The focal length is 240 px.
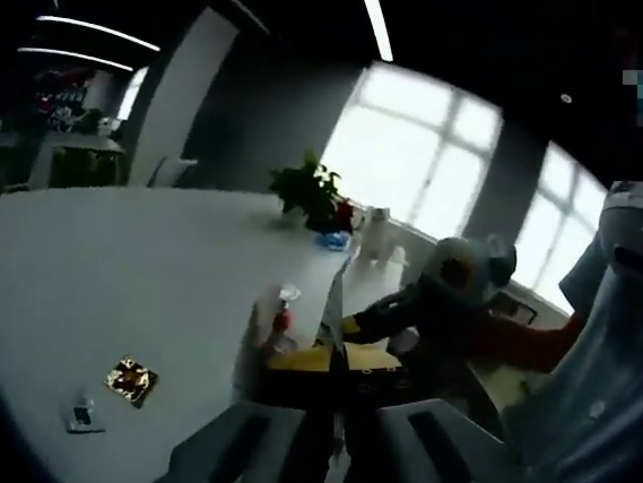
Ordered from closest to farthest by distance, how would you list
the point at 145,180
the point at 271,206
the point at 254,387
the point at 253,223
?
the point at 254,387 → the point at 253,223 → the point at 271,206 → the point at 145,180

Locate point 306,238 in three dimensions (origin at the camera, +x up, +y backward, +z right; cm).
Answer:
(1.6, -113.5, -6.9)

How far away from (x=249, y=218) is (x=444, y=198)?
78.75 inches

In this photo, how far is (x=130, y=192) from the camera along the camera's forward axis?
744 millimetres

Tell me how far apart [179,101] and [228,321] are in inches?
103.32

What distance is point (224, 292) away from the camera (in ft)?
1.597

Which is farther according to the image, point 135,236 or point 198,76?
point 198,76

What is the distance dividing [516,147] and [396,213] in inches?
63.75

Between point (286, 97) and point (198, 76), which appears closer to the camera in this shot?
point (198, 76)

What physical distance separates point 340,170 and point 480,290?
8.021ft

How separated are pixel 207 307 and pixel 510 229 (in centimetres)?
268.7

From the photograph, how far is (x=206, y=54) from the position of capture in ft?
5.870

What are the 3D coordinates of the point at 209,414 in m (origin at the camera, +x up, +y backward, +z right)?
(-0.215, -0.218, -0.143)

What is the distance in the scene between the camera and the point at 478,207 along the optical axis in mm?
2041

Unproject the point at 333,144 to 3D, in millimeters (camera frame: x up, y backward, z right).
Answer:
(1055, -2455, 130)

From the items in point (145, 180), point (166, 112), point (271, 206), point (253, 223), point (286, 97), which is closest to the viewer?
point (253, 223)

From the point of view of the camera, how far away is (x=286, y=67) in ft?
7.874

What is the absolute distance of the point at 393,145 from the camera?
2281 millimetres

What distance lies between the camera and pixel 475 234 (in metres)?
2.082

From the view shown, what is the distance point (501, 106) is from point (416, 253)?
1985 mm

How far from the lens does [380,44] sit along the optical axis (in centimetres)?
165.5

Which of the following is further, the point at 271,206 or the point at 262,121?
the point at 262,121

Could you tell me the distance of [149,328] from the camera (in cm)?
29.7
